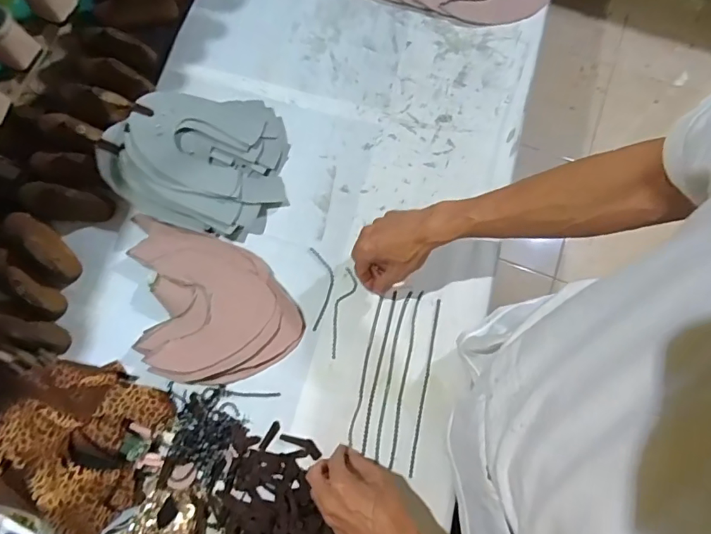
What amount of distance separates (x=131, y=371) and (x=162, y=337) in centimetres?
6.4

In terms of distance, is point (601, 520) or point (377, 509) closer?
point (601, 520)

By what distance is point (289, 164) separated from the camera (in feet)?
2.446

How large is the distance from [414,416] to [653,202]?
0.382m

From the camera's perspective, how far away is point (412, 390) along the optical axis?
651 mm

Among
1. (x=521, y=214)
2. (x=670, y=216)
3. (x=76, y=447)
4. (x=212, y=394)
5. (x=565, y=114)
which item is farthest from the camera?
(x=565, y=114)

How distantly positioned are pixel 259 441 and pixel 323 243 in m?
0.283

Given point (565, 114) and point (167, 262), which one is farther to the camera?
point (565, 114)

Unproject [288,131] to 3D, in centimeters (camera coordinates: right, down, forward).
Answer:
(-10.4, -21.0, 75.5)

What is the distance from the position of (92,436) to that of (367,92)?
61.1 cm

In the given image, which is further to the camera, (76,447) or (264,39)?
(264,39)

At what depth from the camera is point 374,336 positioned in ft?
2.239

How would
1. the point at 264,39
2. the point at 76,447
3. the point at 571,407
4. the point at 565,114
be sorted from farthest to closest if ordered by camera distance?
the point at 565,114 → the point at 264,39 → the point at 76,447 → the point at 571,407

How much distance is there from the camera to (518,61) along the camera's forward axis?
793mm

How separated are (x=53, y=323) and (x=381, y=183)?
0.505m

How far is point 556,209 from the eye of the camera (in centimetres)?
47.4

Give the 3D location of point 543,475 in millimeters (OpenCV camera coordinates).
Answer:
(131, 145, 340)

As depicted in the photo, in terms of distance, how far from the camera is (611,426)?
0.916 ft

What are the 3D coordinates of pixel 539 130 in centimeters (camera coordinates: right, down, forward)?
(62.1, -46.1, 164.1)

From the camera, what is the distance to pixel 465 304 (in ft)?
2.671

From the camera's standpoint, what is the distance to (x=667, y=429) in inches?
9.19

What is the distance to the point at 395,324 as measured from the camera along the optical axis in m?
0.683

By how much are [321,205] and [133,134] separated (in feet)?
0.892
